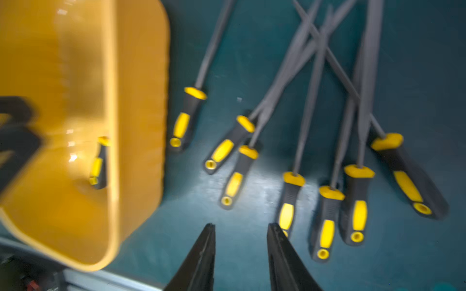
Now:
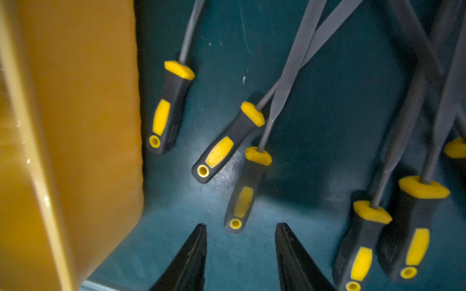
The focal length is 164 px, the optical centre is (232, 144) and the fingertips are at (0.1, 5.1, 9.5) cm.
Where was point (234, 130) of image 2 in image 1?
[233, 134]
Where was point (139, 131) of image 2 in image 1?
[164, 135]
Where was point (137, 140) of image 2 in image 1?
[162, 142]
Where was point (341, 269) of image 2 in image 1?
[313, 241]
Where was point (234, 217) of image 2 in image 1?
[226, 195]
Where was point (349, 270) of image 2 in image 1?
[319, 239]
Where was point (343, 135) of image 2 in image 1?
[308, 137]
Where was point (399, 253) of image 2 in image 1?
[348, 221]
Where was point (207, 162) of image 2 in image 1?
[213, 158]
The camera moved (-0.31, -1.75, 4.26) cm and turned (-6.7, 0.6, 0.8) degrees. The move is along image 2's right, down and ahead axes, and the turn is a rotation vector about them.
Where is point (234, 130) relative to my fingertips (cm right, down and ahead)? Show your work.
Match in image 1: (233, 134)
Lens distortion: small
Corrected for the turn = (233, 134) rotated by (6.7, -0.6, -0.8) degrees = (231, 115)
Shift in y = 115 - 130 = -15 px
Pixels from centre = 115 - 144 = -29 px
Depth = (focal length × move down - pixels from centre × move ahead) / shift = (164 × (-1.75) - (-29) × 4.26) / (-15) = (-287 - (-123.54)) / (-15) = -163.46 / (-15) = 10.9 cm
Right of the camera = (x - centre x) × depth / focal length = (234 - 232) × 10.9 / 164 = 0.1 cm
Down from the camera = (y - centre y) × depth / focal length = (130 - 144) × 10.9 / 164 = -0.9 cm
Offset = (right, down, depth) - fingertips = (0.1, -0.9, 10.9) - (0.1, 5.1, 9.5) = (0.0, -6.0, 1.4) cm
Would closing now pinch that exact spot? no
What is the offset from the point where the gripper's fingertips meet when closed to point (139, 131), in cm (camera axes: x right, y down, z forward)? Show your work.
Match in image 1: (164, 135)
Lens distortion: small
Corrected for the turn = (164, 135) rotated by (6.7, -0.6, -0.8) degrees = (161, 116)
Shift in x = 161 - 139 = 22 px
Pixels from centre = 161 - 232 = -71 px
Depth = (focal length × move right - pixels from centre × move ahead) / shift = (164 × (-0.31) - (-71) × 4.26) / 22 = (-50.84 - (-302.46)) / 22 = 251.62 / 22 = 11.4 cm
Right of the camera ≈ -6.6 cm
Down from the camera ≈ -0.8 cm
Offset = (right, down, depth) - fingertips = (-6.6, -0.8, 11.4) - (0.1, 5.1, 9.5) = (-6.7, -5.9, 1.9) cm
Would closing now pinch that exact spot? no
